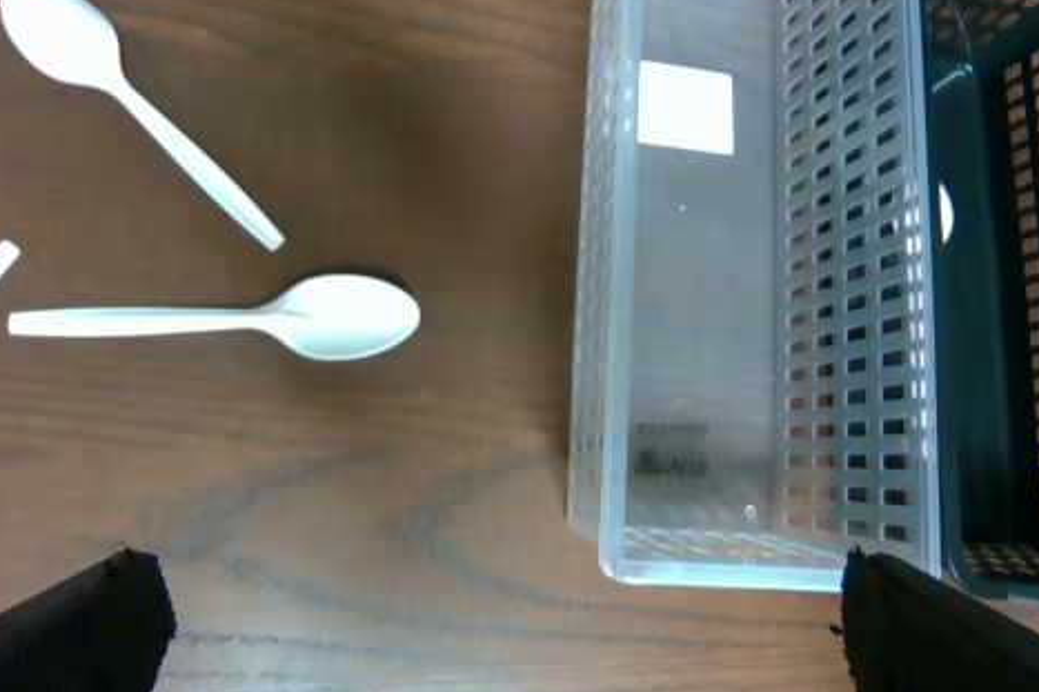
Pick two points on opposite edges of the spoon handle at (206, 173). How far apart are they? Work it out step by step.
True size ≈ 9.9 cm
Edge pixels: (117, 89), (281, 244)
Size in pixels = sqrt((281 - 117)^2 + (244 - 89)^2) = 226 px
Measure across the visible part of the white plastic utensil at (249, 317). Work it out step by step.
True size ≈ 16.8 cm
Edge pixels: (10, 317), (419, 317)
Size in pixels = 419 - 10 = 409 px
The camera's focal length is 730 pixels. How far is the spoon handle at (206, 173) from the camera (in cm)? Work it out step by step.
Depth = focal length * true size / size in pixels = 730 * 9.9 / 226 = 32.0 cm
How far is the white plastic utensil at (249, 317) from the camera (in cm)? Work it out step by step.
Depth = focal length * true size / size in pixels = 730 * 16.8 / 409 = 30.0 cm
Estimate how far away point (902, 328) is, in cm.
28.1
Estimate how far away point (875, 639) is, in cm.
8.6
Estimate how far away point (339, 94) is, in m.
0.339
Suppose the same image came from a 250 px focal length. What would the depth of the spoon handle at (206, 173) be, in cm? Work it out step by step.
Depth = focal length * true size / size in pixels = 250 * 9.9 / 226 = 11.0 cm
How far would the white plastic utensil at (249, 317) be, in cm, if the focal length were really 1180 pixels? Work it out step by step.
Depth = focal length * true size / size in pixels = 1180 * 16.8 / 409 = 48.5 cm
